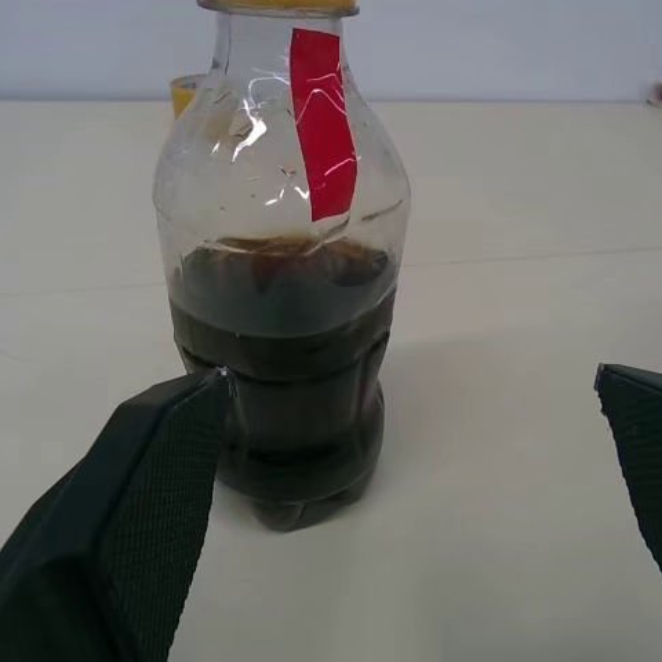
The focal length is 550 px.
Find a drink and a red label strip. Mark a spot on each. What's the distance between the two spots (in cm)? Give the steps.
Drink: at (282, 311), depth ~ 13.3 cm
Red label strip: at (315, 51), depth ~ 11.8 cm
Difference across the image ~ 5.7 cm
Depth difference = 13.3 - 11.8 = 1.5 cm
Total distance = sqrt(difference across the image**2 + depth difference**2) = sqrt(5.7**2 + 1.5**2) = 5.9 cm
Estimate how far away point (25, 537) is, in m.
0.058
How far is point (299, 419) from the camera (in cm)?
15.5
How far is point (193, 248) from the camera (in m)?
0.128
